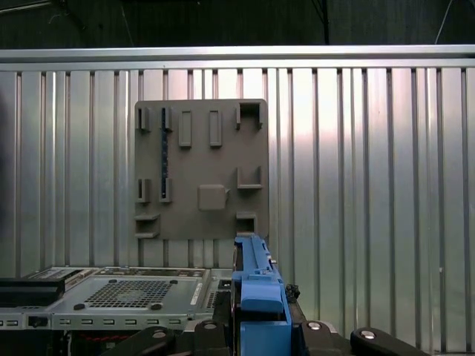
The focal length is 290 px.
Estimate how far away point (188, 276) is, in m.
0.42
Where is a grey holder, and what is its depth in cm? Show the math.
Pixel: (202, 151)
Edge pixels: (201, 100), (201, 239)
Size in pixels = 239 - 100 = 139 px
True size ≈ 21.5 cm
Depth = focal length · true size / size in pixels = 290 · 21.5 / 139 = 44.9 cm
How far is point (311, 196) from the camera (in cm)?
46.1
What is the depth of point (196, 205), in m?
0.45
